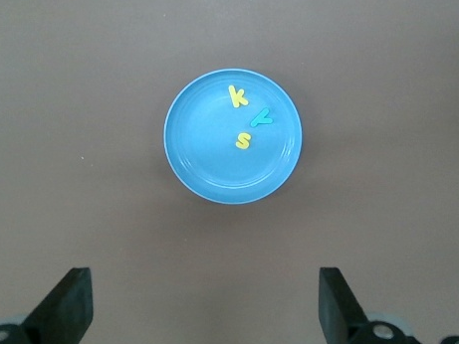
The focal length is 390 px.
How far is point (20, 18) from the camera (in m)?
0.550
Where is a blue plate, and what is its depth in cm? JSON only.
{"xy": [233, 123], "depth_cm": 56.6}
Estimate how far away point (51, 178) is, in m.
0.588
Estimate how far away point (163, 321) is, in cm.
62.5
